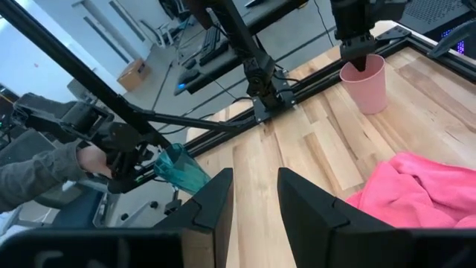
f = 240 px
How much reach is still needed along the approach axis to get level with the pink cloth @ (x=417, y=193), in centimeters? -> 20.7 cm
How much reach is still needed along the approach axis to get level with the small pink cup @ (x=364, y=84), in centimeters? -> 37.6 cm
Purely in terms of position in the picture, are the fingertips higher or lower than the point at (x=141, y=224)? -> Higher
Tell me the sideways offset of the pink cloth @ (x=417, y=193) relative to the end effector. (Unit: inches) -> Right 10.2 in
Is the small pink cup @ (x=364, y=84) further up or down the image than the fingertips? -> Up
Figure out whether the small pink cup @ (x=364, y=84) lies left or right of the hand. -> Right
